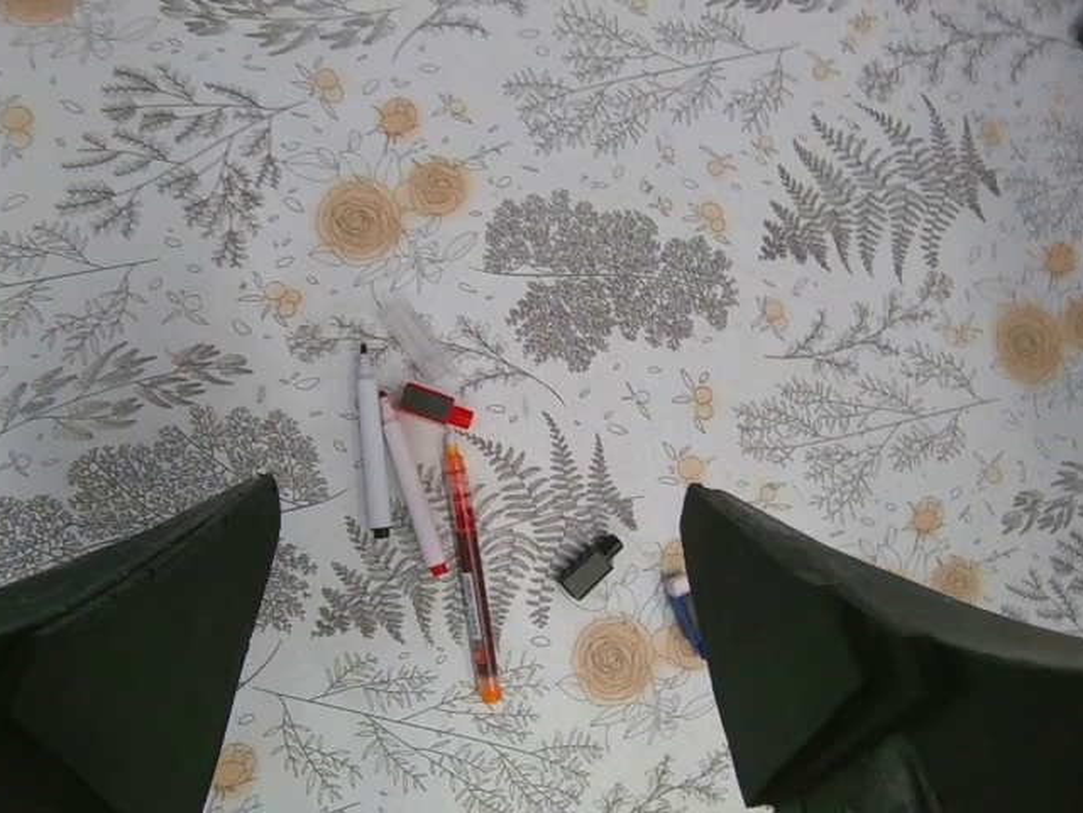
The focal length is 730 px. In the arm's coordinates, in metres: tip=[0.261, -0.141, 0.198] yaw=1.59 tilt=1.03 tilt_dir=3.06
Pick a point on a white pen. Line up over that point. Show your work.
White pen: at (415, 498)
Where the gripper would land: (410, 514)
Gap right in the image ≈ 0.002 m
Gap up in the image ≈ 0.007 m
Image right, in the arm's axes = (cos(yaw), sin(yaw)) = (cos(1.59), sin(1.59)) = (-0.019, 1.000)
Image up, in the arm's axes = (-sin(yaw), cos(yaw)) = (-1.000, -0.019)
Move = gap right × image right + gap up × image up = 0.002 × (-0.019, 1.000) + 0.007 × (-1.000, -0.019) = (-0.007, 0.002) m
New position = tip + move = (0.261, -0.141) + (-0.007, 0.002) = (0.254, -0.139) m
Distance to move = √((-0.007)² + 0.002²) = 0.007 m
Lined up already (within 0.02 m)? 0.007 < 0.02, so yes
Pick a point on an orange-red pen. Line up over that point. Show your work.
Orange-red pen: at (454, 470)
Where the gripper would land: (410, 514)
Gap right in the image ≈ 0.019 m
Gap up in the image ≈ 0.021 m
Image right, in the arm's axes = (cos(yaw), sin(yaw)) = (cos(1.59), sin(1.59)) = (-0.019, 1.000)
Image up, in the arm's axes = (-sin(yaw), cos(yaw)) = (-1.000, -0.019)
Move = gap right × image right + gap up × image up = 0.019 × (-0.019, 1.000) + 0.021 × (-1.000, -0.019) = (-0.021, 0.019) m
New position = tip + move = (0.261, -0.141) + (-0.021, 0.019) = (0.240, -0.122) m
Distance to move = √((-0.021)² + 0.019²) = 0.028 m
Lined up already (within 0.02 m)? 0.028 ≥ 0.02, so no
